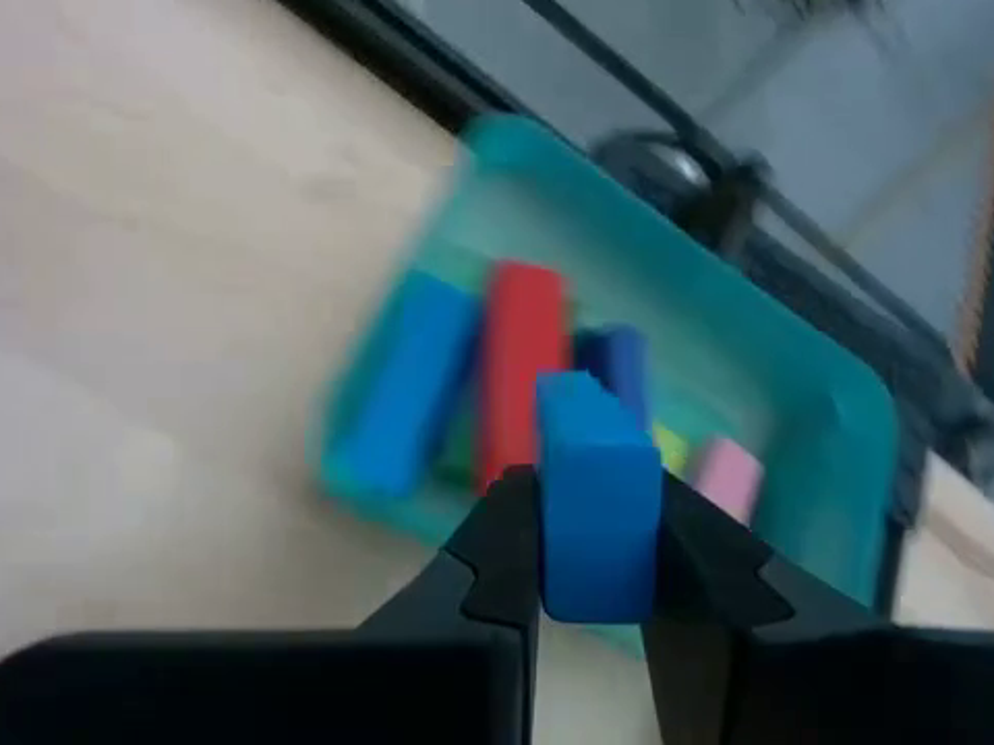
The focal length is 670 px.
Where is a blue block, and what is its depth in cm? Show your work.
Position in the image: (599, 466)
Edges: (542, 499), (660, 495)
Apparent size = sqrt((660 - 542)^2 + (499 - 495)^2) = 118 px
Physical size: about 1.5 cm
Distance = focal length * physical size / apparent size = 670 * 1.5 / 118 = 8.5 cm
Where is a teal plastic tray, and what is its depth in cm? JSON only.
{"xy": [756, 381], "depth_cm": 28.8}
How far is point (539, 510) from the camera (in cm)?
8.7
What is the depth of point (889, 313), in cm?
177.4
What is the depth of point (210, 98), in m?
0.232
